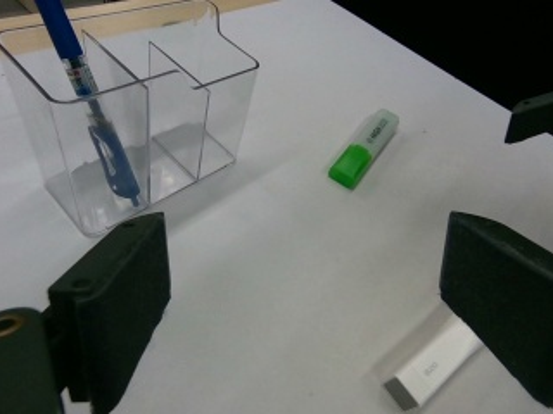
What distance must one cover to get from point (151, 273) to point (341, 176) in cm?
24.3

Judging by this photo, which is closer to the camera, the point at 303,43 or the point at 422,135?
the point at 422,135

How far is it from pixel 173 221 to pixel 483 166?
1.026 ft

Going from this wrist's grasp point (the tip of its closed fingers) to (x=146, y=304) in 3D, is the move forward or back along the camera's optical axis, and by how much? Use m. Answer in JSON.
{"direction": "back", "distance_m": 0.032}

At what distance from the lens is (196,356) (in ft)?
0.661

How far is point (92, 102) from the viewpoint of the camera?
16.4 centimetres

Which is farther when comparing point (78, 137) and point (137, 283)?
point (78, 137)

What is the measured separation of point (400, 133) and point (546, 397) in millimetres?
342

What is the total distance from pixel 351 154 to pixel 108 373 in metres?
0.280

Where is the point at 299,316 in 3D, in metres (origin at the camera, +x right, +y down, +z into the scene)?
(0.014, 0.067, 0.230)

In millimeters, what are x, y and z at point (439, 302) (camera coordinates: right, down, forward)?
(114, 67, 262)

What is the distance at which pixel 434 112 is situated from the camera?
42.7cm

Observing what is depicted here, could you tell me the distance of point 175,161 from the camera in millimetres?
239

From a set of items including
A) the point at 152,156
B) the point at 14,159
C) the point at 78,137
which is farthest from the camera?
the point at 14,159

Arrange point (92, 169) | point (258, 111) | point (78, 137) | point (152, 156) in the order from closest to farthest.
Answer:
point (78, 137)
point (92, 169)
point (152, 156)
point (258, 111)

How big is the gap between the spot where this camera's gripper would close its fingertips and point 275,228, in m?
0.156

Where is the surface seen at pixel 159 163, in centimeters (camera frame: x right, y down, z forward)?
(-7.1, -2.7, 22.9)

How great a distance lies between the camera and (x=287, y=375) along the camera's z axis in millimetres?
206

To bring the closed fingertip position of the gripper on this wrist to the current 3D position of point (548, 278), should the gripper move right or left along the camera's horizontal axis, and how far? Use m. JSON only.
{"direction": "right", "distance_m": 0.040}

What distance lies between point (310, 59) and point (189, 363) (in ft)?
1.178

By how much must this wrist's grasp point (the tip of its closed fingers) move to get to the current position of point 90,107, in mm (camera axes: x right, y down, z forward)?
(-92, -52, 52)

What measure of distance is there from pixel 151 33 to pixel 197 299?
0.165m

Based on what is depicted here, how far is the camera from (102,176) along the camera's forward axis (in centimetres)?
20.1

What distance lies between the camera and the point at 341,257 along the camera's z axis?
266 mm

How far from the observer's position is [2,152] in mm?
255

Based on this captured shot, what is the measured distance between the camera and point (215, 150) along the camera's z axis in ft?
0.875

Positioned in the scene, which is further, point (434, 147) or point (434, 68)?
point (434, 68)
